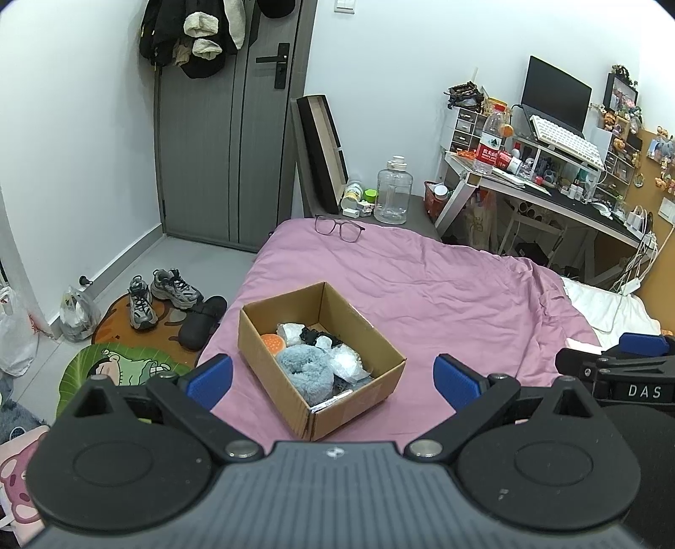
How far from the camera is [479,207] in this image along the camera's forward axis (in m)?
1.150

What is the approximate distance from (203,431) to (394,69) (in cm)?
135.4

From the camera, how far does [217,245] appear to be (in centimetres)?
163.2

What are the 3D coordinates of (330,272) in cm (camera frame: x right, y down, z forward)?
(-1.0, -1.9, 70.9)

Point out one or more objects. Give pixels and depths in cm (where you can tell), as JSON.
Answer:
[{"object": "cardboard box", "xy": [382, 382], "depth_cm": 39.0}, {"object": "water jug", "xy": [392, 190]}, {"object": "pink bedspread", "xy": [443, 287], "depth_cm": 71.3}, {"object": "cluttered desk", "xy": [548, 186]}]

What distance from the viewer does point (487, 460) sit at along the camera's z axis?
51 millimetres

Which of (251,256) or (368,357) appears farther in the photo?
(251,256)

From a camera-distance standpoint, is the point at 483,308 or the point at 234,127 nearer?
the point at 483,308

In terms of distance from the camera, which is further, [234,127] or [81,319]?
[234,127]

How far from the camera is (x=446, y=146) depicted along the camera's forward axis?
1095mm

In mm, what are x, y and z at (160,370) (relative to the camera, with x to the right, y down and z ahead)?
(-592, 303, 926)

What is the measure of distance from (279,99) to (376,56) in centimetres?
45.1

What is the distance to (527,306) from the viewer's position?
27.27 inches

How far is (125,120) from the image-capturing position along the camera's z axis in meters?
1.070

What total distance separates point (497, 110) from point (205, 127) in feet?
4.110

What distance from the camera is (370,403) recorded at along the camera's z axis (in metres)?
0.410

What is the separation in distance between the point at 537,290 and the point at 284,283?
704mm

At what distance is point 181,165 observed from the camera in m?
1.419
